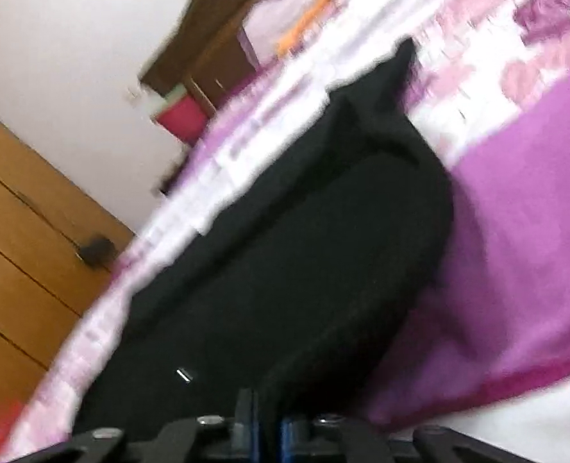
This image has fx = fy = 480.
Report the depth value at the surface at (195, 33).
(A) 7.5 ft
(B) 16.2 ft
A
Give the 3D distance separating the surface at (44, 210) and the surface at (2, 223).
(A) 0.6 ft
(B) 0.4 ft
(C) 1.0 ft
C
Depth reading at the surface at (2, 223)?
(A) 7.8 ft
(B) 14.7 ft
A
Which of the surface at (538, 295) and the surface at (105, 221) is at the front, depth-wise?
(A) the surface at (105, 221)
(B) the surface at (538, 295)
B
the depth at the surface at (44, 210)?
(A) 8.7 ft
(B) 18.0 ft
A
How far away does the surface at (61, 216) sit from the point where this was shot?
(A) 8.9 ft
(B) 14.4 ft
A
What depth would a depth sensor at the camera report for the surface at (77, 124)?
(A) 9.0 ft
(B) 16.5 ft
A
